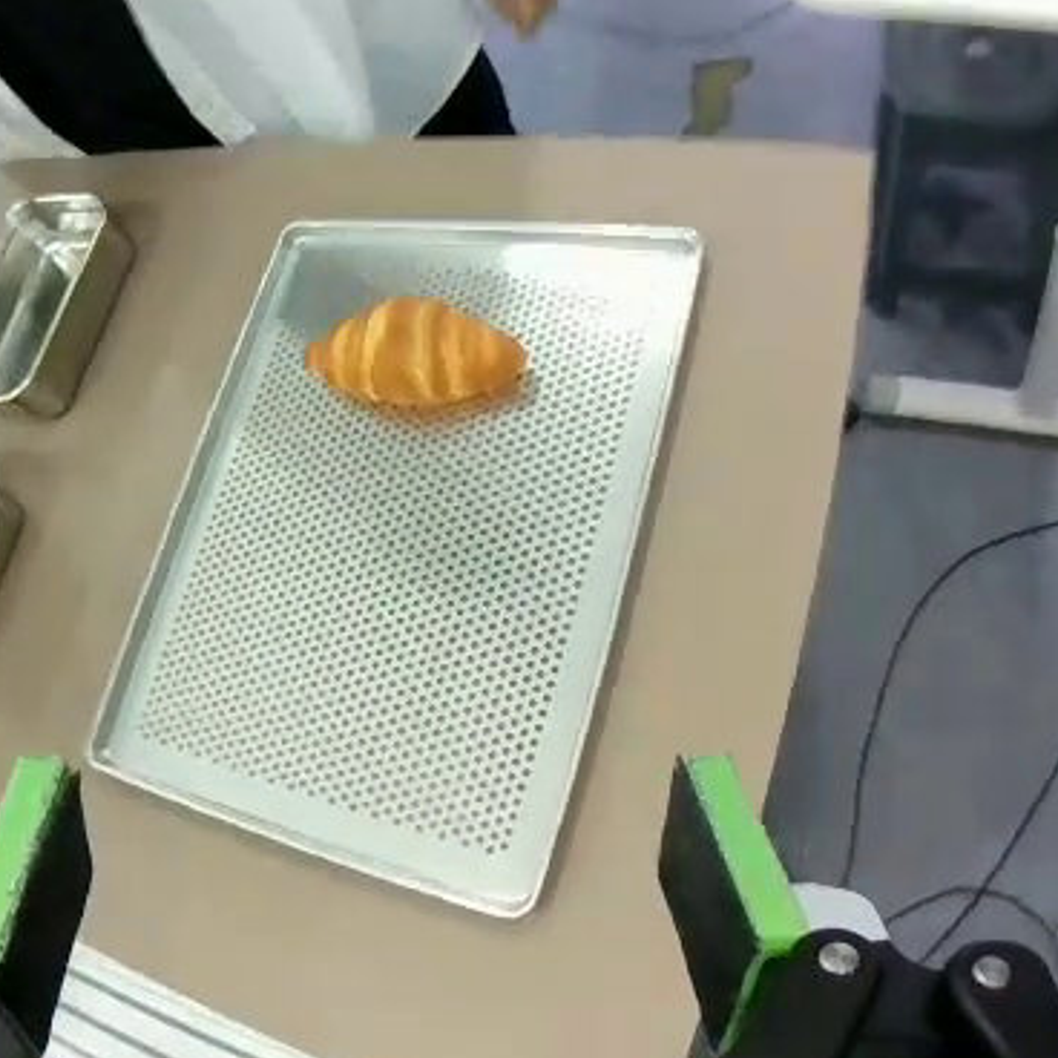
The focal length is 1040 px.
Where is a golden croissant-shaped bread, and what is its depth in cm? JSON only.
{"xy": [415, 355], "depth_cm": 61.4}
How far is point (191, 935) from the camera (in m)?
0.57
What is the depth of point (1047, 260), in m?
1.22
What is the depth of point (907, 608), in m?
1.27
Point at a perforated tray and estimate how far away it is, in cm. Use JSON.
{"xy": [363, 659], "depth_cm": 59.7}
